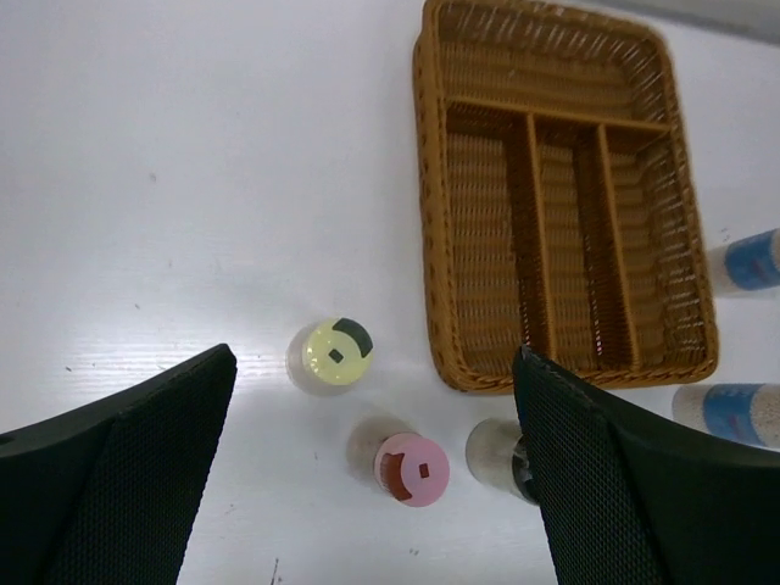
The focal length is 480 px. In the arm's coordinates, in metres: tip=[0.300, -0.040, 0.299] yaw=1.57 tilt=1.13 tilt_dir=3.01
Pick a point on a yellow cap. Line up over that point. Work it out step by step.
Yellow cap: pixel (332, 354)
Where the gripper would land: (295, 388)
Error right in the image ≈ 0.015 m
Error up in the image ≈ 0.019 m
Image right, in the arm's axes = (cos(yaw), sin(yaw)) = (cos(1.57), sin(1.57)) = (0.001, 1.000)
Image up, in the arm's axes = (-sin(yaw), cos(yaw)) = (-1.000, 0.001)
Move = error right * image right + error up * image up = 0.015 * (0.001, 1.000) + 0.019 * (-1.000, 0.001) = (-0.019, 0.015) m
Target = tip + move = (0.300, -0.040) + (-0.019, 0.015) = (0.281, -0.025) m
Length of the move = sqrt((-0.019)^2 + 0.015^2) = 0.024 m
Lined up before the move (within 0.02 m)? 0.024 >= 0.02, so no
